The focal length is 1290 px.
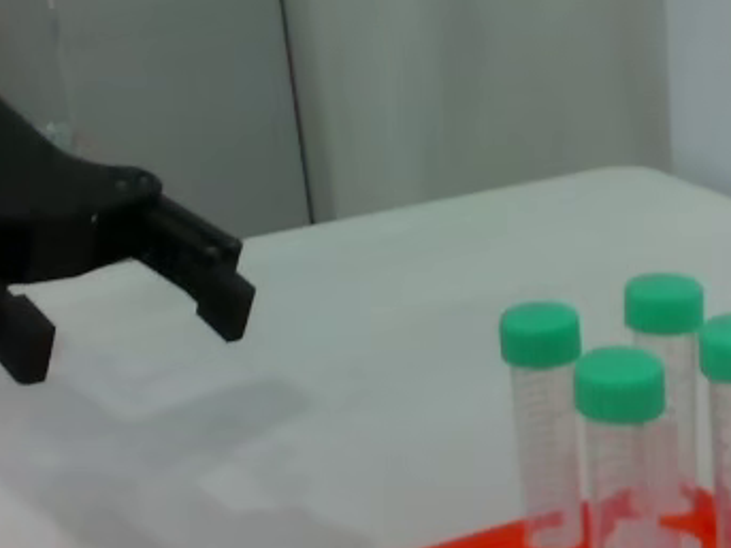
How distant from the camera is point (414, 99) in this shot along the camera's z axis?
165.3 centimetres

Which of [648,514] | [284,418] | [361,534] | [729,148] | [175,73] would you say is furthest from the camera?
[175,73]

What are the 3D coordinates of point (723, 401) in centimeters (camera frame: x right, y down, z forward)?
(9.1, 3.2, 33.0)

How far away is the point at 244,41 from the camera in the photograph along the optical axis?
211.4cm

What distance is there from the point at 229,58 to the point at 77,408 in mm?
1538

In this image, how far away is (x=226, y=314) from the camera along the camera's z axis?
1.449 ft

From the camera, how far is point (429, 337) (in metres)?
0.691

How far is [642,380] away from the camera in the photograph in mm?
297

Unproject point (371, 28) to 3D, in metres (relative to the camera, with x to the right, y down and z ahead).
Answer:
(0.009, -0.336, 1.749)

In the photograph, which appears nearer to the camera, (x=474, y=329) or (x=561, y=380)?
(x=561, y=380)

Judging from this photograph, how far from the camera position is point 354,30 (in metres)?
1.815

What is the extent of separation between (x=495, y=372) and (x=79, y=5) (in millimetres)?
1558

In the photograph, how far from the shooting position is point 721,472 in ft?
1.119

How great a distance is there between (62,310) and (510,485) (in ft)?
1.118

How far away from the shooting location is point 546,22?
50.49 inches

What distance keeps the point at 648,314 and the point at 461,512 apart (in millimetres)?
188

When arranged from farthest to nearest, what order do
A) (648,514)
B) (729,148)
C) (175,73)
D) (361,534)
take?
(175,73) > (729,148) > (361,534) > (648,514)

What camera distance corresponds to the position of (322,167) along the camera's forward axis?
211.3cm

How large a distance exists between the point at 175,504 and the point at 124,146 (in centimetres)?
164.1

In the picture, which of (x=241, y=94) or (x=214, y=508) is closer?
(x=214, y=508)

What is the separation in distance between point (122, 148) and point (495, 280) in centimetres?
145.3

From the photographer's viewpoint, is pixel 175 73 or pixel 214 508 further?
pixel 175 73

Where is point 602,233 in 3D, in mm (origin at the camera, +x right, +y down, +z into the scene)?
(154, -26, 836)
